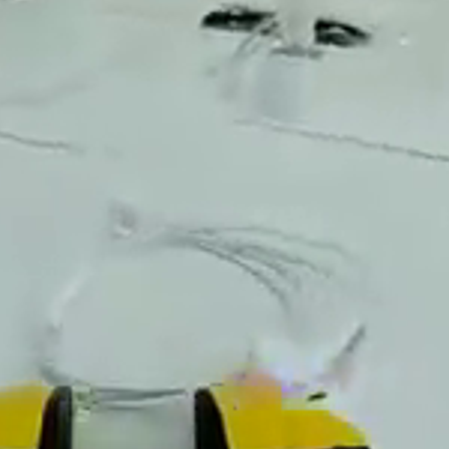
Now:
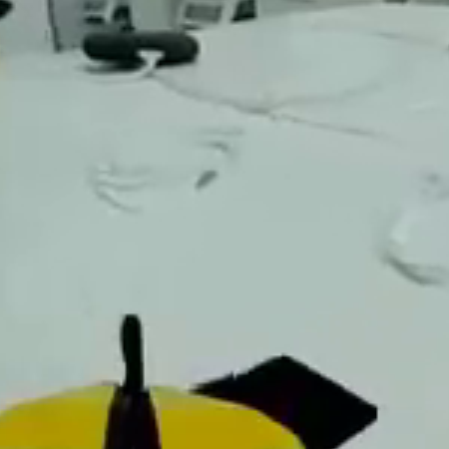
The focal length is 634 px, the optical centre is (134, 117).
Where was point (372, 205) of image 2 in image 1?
[37, 257]
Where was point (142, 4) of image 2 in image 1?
out of view
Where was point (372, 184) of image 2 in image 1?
[48, 223]
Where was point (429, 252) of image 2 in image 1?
[90, 338]
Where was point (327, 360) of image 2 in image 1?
out of view
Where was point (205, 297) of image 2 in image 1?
out of view
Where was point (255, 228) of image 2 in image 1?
out of view
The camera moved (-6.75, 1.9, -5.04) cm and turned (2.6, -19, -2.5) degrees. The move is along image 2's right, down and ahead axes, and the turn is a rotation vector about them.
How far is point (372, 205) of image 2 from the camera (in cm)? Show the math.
Match in image 1: (37, 257)
Lens distortion: too large to triangulate
Depth by eye ≈ 25.4 cm
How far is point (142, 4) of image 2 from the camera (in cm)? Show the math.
Match in image 1: out of view, so can't triangulate
Depth by eye ≈ 393.2 cm
